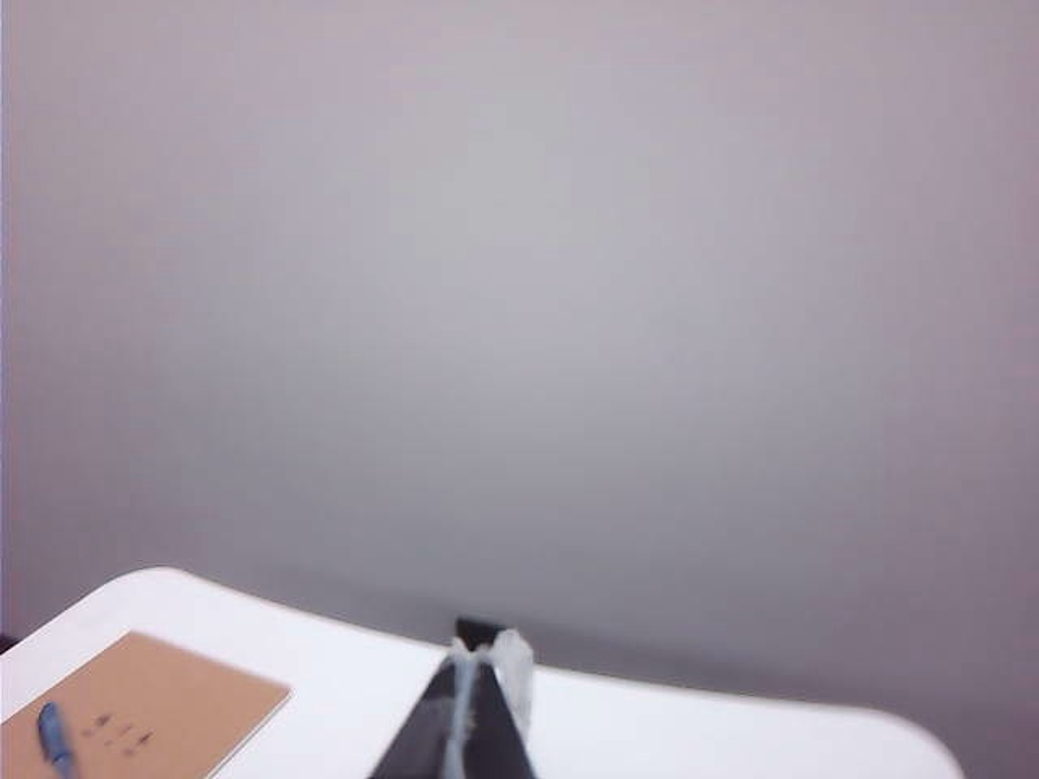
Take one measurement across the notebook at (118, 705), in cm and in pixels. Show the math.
True span ≈ 19.3 cm
Opposite edges: (30, 705), (281, 705)
Span in pixels = 281 - 30 = 251 px
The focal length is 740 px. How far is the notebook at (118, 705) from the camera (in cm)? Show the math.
Distance from the camera = focal length * true span / span in pixels = 740 * 19.3 / 251 = 56.9 cm
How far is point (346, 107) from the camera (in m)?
0.816
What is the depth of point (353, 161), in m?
0.838
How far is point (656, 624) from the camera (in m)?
0.926
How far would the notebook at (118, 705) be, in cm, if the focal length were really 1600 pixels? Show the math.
Distance from the camera = focal length * true span / span in pixels = 1600 * 19.3 / 251 = 123.0 cm
